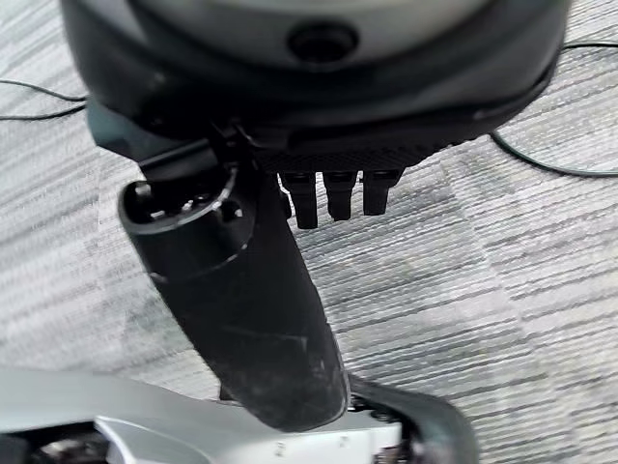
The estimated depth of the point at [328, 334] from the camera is 94 millimeters.
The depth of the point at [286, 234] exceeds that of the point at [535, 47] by 31 millimeters.
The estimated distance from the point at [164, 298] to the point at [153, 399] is 76 millimeters.
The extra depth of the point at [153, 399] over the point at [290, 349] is 34 millimeters.
